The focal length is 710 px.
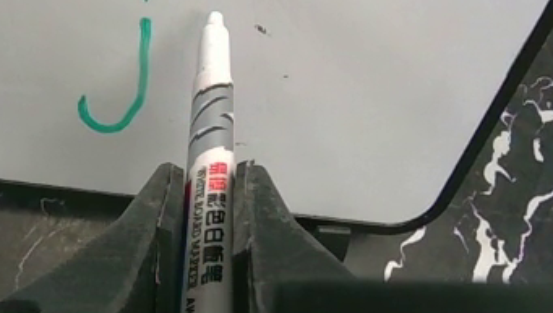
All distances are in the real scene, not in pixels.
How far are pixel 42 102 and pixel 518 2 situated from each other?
6.03 inches

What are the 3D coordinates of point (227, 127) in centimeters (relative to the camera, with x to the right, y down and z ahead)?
(-1.1, -0.7, 15.4)

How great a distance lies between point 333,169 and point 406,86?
0.04 meters

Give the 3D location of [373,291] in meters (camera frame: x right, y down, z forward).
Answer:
(0.005, 0.006, 0.034)

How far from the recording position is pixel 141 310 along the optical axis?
0.269ft

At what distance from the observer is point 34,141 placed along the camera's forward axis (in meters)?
0.23

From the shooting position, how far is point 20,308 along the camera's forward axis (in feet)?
0.24

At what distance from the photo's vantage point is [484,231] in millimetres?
323

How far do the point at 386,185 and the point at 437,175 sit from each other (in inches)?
0.75

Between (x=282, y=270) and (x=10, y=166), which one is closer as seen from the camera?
(x=282, y=270)

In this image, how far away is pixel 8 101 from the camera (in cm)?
21.9

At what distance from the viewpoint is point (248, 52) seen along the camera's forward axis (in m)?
0.22

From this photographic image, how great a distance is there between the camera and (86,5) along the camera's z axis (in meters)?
0.20

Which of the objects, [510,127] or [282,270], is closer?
[282,270]

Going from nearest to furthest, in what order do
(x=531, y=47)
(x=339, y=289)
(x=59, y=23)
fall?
(x=339, y=289) → (x=59, y=23) → (x=531, y=47)

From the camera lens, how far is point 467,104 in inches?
9.62

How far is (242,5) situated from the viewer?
0.21 m

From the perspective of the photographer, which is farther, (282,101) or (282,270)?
(282,101)

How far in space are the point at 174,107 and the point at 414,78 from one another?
0.08 m

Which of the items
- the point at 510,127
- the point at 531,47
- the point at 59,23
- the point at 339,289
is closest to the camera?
the point at 339,289

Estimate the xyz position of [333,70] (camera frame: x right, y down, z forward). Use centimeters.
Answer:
(1.8, -2.8, 22.7)

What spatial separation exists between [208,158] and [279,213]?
3.3 centimetres
